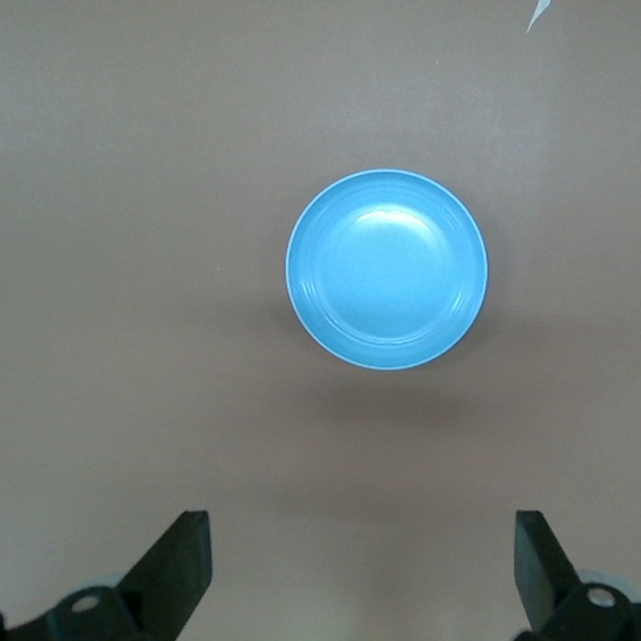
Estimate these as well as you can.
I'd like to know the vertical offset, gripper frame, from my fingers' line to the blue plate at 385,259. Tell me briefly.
Around 0.097 m up, I think.
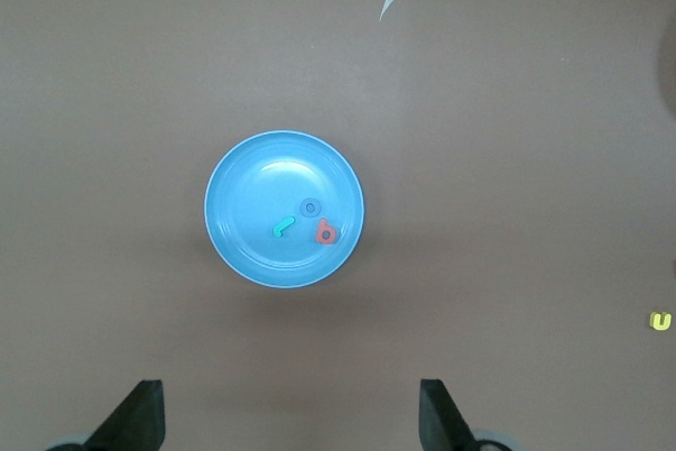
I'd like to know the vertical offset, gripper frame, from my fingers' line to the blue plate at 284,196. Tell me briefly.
Around 0.063 m up, I think.
